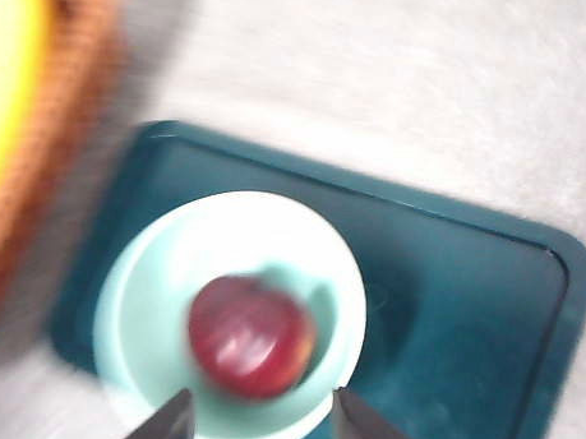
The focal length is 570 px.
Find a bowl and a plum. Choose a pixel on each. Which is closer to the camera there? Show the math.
Bowl: at (135, 309), depth ≈ 28.3 cm
Plum: at (250, 334), depth ≈ 25.1 cm
Depths: 25.1 < 28.3
Closer: plum
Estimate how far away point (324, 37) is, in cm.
34.6
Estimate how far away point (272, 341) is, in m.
0.250
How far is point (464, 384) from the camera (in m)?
0.277
